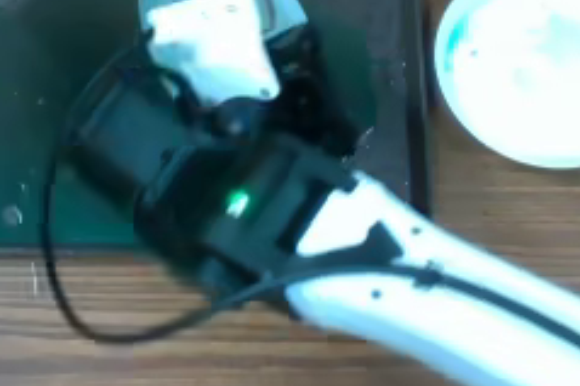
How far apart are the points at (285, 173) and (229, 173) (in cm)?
3.0
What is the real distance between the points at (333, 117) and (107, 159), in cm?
14.8
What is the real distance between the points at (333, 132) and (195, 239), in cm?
15.6
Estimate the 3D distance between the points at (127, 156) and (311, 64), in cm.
13.6
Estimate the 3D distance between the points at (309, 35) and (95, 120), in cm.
20.7
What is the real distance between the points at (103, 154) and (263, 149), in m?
0.09
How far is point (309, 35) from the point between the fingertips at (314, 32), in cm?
2.1
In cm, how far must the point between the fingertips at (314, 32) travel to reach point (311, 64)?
10.4
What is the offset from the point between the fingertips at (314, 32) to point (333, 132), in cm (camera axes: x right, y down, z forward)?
-0.3, 6.5, -8.7
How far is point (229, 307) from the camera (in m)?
0.54
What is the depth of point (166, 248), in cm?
61.0
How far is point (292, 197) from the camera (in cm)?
51.7
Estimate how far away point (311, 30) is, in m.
0.72
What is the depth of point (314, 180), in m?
0.52
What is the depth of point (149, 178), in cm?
57.0
